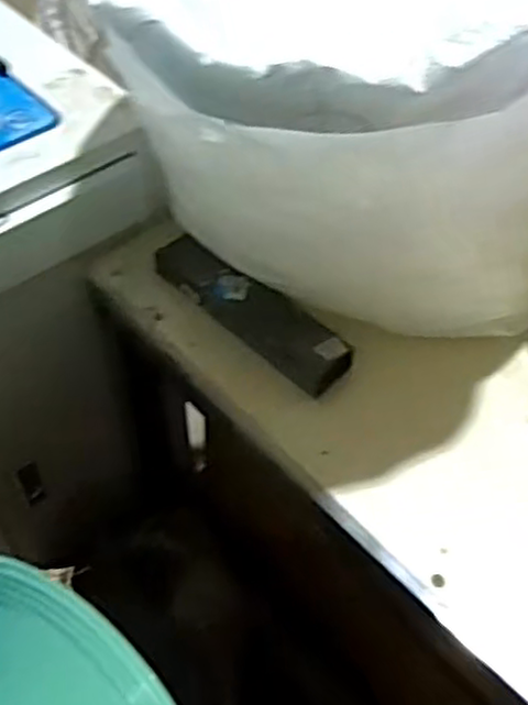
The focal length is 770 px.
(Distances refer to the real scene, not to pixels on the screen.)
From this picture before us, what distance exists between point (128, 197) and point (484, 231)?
0.32 metres

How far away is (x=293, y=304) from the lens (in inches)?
25.36

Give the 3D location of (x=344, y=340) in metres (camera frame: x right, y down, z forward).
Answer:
(0.066, -0.010, 0.630)

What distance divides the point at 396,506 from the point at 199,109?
314 mm

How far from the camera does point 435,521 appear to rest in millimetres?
565

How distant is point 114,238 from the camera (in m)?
0.72

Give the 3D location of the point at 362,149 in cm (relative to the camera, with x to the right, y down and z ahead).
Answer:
(5.5, -11.5, 42.9)

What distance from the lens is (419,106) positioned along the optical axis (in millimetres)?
382

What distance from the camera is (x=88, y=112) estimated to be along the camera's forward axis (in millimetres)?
675

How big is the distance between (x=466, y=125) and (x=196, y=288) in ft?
1.03

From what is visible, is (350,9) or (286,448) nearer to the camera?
(350,9)

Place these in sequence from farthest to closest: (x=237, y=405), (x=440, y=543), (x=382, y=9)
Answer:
(x=237, y=405) → (x=440, y=543) → (x=382, y=9)

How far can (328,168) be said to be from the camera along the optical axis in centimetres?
44.7

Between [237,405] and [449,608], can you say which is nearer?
[449,608]

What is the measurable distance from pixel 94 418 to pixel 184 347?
28.9 cm

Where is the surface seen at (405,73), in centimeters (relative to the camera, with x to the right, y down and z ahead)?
(6.9, -13.7, 37.2)

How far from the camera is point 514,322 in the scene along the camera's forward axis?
0.64m

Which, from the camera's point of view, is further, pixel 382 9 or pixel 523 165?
pixel 523 165

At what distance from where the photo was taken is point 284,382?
62.8 centimetres

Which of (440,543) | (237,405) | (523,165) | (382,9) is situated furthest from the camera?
(237,405)

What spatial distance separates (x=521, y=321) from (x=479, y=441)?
111 millimetres

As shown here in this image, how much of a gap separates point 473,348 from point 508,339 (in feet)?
0.10

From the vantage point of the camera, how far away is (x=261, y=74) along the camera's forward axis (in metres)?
0.38
